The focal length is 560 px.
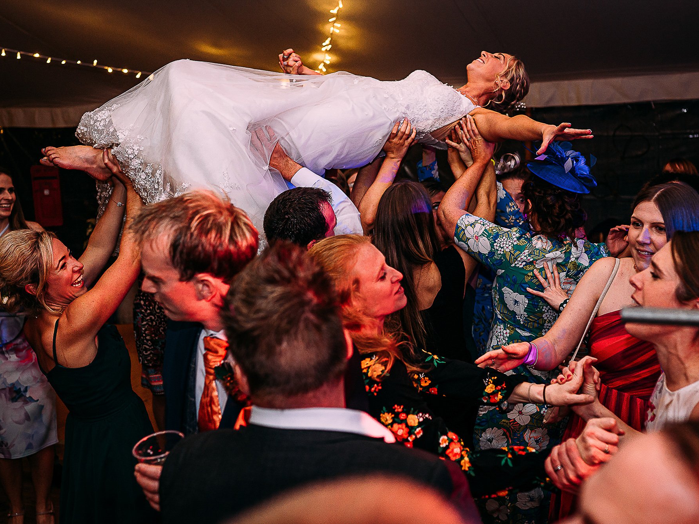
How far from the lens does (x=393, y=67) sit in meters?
4.83

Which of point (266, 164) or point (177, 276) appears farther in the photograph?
point (266, 164)

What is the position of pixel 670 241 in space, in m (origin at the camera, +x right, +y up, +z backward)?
(0.81, 0.05, -1.44)

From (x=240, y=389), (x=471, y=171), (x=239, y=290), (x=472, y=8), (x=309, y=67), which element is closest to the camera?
(x=239, y=290)

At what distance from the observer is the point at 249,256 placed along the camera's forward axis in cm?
140

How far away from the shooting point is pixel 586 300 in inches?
77.8

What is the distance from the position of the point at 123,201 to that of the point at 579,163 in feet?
6.36

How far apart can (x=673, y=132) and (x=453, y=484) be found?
505 cm

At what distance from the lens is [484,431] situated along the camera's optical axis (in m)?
2.37

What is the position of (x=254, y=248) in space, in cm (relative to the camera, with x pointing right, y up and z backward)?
(-24, 3, -141)

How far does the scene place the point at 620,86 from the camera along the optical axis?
4.69m

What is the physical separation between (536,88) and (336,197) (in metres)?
3.30

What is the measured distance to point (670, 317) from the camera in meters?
0.67

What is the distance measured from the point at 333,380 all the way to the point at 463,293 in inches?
70.3

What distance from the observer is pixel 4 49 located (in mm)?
4608

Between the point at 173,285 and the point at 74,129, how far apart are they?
5838mm

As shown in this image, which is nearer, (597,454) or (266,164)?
(597,454)

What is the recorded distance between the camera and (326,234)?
2.01 m

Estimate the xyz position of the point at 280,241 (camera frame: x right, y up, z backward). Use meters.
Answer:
(-0.14, 0.04, -1.10)

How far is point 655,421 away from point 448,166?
15.2ft

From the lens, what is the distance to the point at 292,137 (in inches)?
88.8

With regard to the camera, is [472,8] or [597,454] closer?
[597,454]

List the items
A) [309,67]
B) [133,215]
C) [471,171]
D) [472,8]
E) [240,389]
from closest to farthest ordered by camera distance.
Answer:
[240,389]
[133,215]
[471,171]
[472,8]
[309,67]
